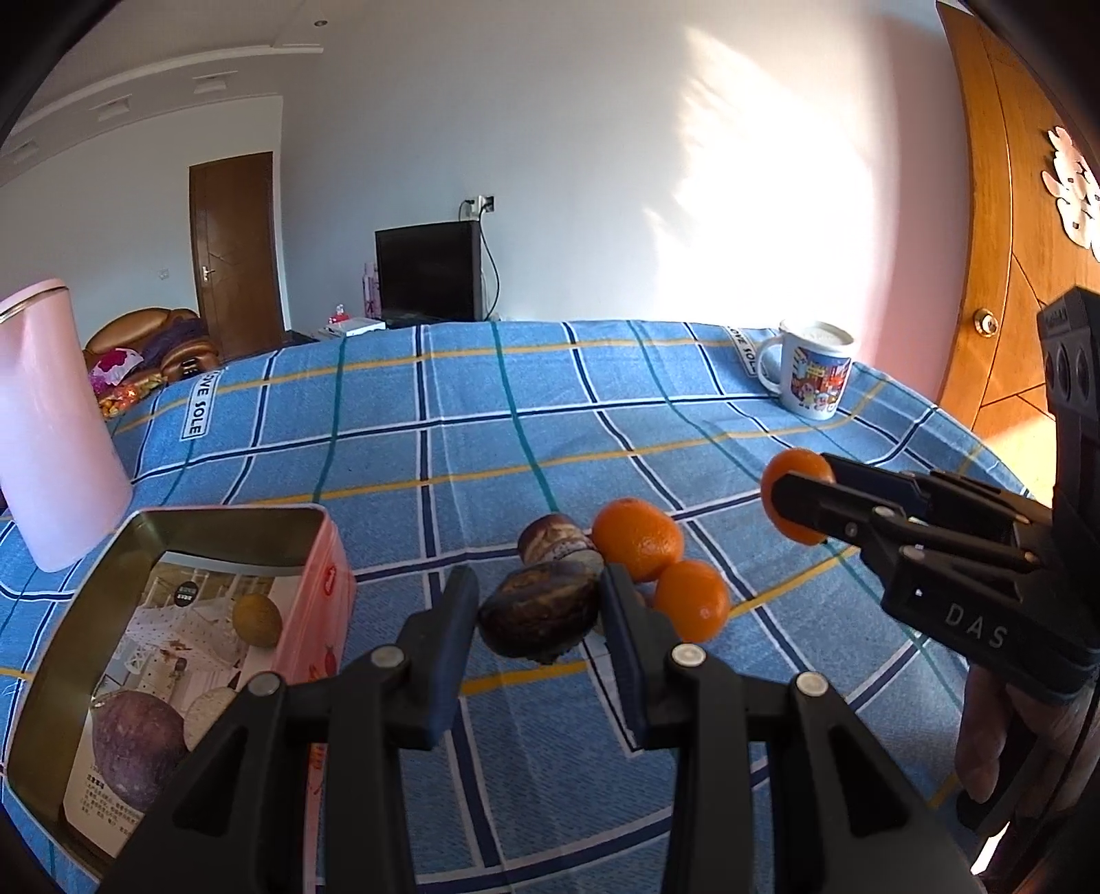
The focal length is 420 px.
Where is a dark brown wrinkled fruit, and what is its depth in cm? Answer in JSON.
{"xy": [544, 606], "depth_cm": 10.7}
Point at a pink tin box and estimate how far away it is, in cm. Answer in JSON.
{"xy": [196, 600], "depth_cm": 17.0}
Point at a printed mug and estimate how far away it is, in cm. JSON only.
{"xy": [815, 361], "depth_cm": 36.0}
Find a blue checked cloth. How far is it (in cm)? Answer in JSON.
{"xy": [437, 439], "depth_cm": 32.8}
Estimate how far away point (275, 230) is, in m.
3.026
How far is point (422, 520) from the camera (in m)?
0.244
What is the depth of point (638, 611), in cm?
9.4
